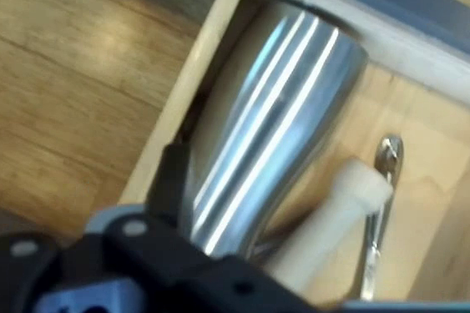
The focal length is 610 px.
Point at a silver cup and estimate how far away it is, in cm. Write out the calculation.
Location: (293, 66)
Endpoints: (207, 99), (307, 161)
Apparent span = sqrt((307 - 207)^2 + (161 - 99)^2) = 118 px
Real span ≈ 7.2 cm
Depth = focal length * real span / apparent span = 610 * 7.2 / 118 = 37.2 cm
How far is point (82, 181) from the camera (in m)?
1.034
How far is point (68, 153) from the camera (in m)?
1.031
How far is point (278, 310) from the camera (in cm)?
8.6
